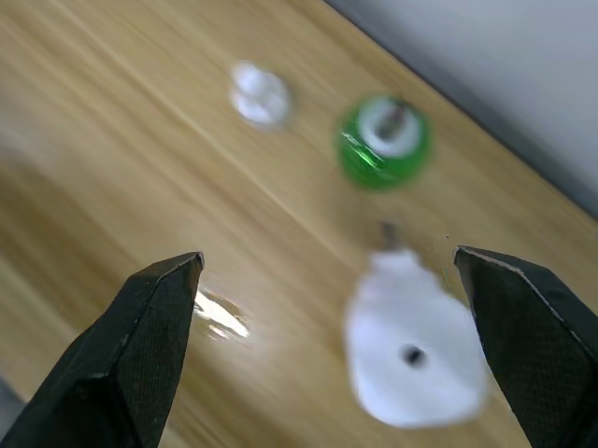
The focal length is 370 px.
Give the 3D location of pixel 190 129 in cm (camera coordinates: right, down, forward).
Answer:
(-6.2, -5.4, 21.0)

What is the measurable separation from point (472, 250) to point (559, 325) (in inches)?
1.44

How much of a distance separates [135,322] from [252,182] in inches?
5.72

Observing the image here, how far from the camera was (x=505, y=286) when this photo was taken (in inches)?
3.12

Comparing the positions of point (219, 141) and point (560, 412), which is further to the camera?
point (219, 141)

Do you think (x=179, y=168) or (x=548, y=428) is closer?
(x=548, y=428)

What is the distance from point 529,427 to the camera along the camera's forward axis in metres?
0.073

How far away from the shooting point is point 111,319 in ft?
0.213

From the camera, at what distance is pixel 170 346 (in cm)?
7.9

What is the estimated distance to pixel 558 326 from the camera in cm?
6.3

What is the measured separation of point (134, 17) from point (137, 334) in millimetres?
223

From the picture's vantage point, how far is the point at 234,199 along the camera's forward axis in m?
0.204

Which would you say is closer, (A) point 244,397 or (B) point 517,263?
(B) point 517,263

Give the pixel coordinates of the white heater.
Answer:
[417, 349]

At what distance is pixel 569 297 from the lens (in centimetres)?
6.9

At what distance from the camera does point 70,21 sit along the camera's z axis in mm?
221

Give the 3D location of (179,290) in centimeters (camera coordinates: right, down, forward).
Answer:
(-2.8, 1.6, 8.6)

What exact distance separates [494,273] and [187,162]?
171mm
